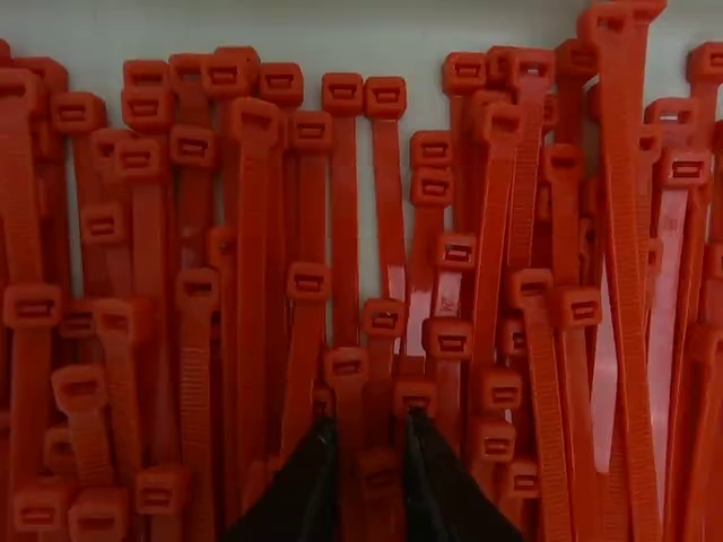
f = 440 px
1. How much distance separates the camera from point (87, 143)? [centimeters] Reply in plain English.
Depth: 9.4 centimetres.
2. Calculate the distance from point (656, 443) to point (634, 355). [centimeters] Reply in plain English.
Looks like 2.4 centimetres.
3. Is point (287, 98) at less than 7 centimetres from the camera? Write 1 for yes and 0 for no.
0
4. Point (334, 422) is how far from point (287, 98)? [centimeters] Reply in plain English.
Around 7.1 centimetres, point to point.
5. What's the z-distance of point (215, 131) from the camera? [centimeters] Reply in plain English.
The depth is 9.5 centimetres.
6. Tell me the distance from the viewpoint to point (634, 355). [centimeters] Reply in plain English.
Looks like 9.4 centimetres.
